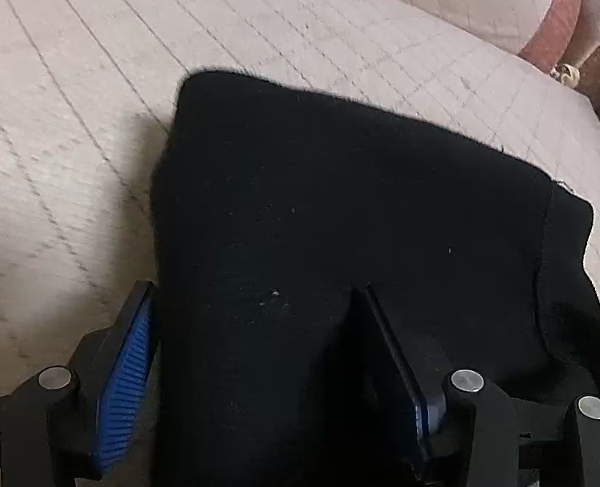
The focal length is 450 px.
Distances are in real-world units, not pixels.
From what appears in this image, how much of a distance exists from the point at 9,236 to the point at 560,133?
48.2 centimetres

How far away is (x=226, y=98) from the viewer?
119 millimetres

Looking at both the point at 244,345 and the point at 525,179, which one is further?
the point at 525,179

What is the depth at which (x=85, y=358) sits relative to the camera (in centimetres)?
8.1

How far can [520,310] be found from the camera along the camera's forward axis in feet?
0.472

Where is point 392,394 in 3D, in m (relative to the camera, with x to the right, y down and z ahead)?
(0.019, 0.030, 0.084)

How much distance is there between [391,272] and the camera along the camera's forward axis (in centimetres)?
12.1

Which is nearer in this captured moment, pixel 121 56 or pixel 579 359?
pixel 579 359

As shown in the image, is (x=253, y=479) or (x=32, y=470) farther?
(x=253, y=479)

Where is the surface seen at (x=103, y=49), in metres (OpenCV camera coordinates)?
(-0.095, -0.094, 0.189)

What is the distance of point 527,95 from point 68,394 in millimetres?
491

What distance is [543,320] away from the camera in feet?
0.477

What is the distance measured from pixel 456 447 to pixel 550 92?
0.557 m

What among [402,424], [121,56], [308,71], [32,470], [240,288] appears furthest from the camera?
[308,71]

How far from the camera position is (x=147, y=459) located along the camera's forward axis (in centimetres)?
11.4

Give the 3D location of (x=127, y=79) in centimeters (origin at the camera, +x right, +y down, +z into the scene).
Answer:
(-7.9, -7.5, 18.6)

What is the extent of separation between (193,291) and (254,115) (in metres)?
0.051

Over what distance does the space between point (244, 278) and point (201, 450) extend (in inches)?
1.56

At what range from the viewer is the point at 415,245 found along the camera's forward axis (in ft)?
0.418

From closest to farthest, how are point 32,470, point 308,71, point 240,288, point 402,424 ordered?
1. point 32,470
2. point 402,424
3. point 240,288
4. point 308,71

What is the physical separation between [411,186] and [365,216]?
2.1 centimetres

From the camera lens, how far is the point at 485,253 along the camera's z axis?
142 millimetres

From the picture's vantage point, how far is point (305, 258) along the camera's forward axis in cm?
10.7
